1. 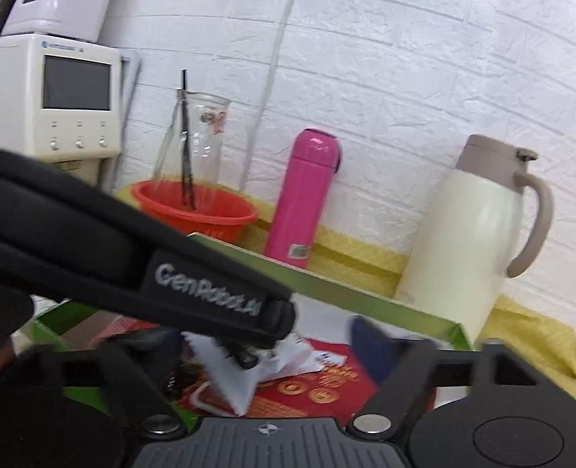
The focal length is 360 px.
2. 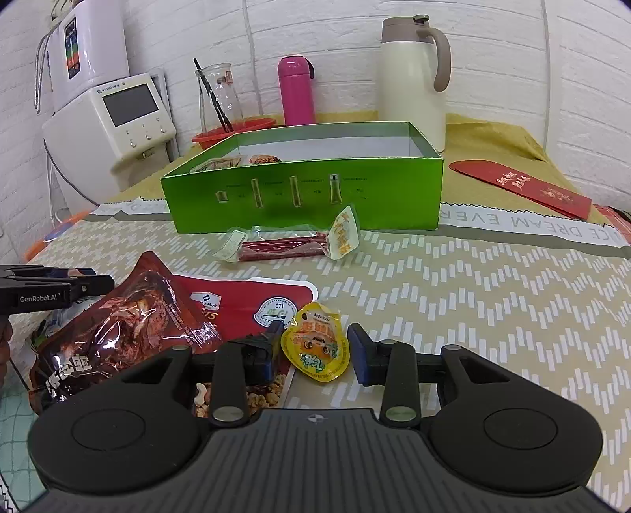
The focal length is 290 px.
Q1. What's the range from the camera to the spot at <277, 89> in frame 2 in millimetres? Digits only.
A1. 609

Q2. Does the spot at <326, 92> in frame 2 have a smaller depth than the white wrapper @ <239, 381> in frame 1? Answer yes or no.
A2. no

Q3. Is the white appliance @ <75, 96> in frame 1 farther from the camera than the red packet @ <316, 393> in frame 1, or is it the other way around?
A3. white appliance

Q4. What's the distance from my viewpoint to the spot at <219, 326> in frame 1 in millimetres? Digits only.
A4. 82

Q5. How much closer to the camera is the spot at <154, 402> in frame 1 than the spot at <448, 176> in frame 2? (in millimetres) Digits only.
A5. 318

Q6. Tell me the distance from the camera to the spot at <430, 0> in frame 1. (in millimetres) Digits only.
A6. 432

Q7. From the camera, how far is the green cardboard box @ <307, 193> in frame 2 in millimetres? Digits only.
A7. 259

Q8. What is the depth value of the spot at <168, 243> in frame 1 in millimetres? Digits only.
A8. 66

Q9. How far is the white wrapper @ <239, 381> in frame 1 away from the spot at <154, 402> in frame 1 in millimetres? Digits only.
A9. 95

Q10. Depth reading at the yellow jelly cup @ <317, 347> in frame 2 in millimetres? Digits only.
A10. 128

